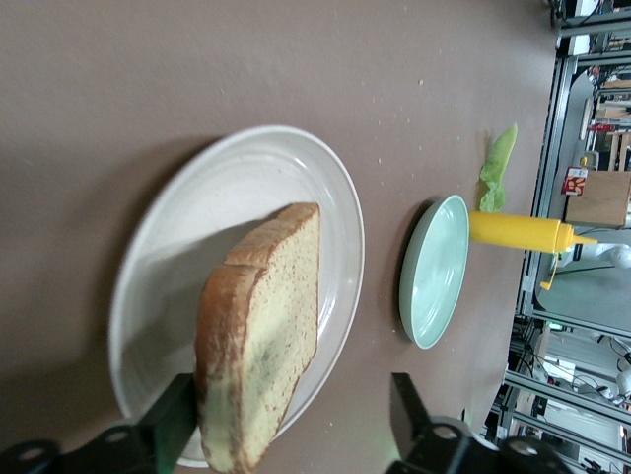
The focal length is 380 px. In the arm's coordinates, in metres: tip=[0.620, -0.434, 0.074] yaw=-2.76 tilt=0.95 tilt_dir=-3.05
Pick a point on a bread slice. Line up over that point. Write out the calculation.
Bread slice: pixel (257, 318)
Where the gripper would land: (268, 371)
Gap right in the picture ≈ -0.007 m
Gap up in the picture ≈ 0.033 m
Picture right, in the arm's axes = (cos(yaw), sin(yaw)) = (cos(-2.76), sin(-2.76)) = (-0.928, -0.372)
Picture up, in the arm's axes = (-sin(yaw), cos(yaw)) = (0.372, -0.928)
Move = gap right × picture right + gap up × picture up = -0.007 × (-0.928, -0.372) + 0.033 × (0.372, -0.928) = (0.019, -0.028) m
Goal = tip + move = (0.620, -0.434) + (0.019, -0.028) = (0.639, -0.462) m
Distance to move = √(0.019² + (-0.028)²) = 0.034 m
Lined up before moving (within 0.02 m)? 0.034 ≥ 0.02, so no
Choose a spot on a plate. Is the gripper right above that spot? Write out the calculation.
Plate: pixel (435, 261)
Where the gripper would land: (268, 371)
Gap right in the picture ≈ 0.377 m
Gap up in the picture ≈ -0.083 m, ignoring height (the point only appears above the landing spot because of the viewpoint)
Picture right, in the arm's axes = (cos(yaw), sin(yaw)) = (cos(-2.76), sin(-2.76)) = (-0.928, -0.372)
Picture up, in the arm's axes = (-sin(yaw), cos(yaw)) = (0.372, -0.928)
Move = gap right × picture right + gap up × picture up = 0.377 × (-0.928, -0.372) + (-0.083) × (0.372, -0.928) = (-0.381, -0.063) m
Goal = tip + move = (0.620, -0.434) + (-0.381, -0.063) = (0.239, -0.497) m
Distance to move = √((-0.381)² + (-0.063)²) = 0.386 m
Lined up (within 0.02 m)? 0.386 ≥ 0.02, so no
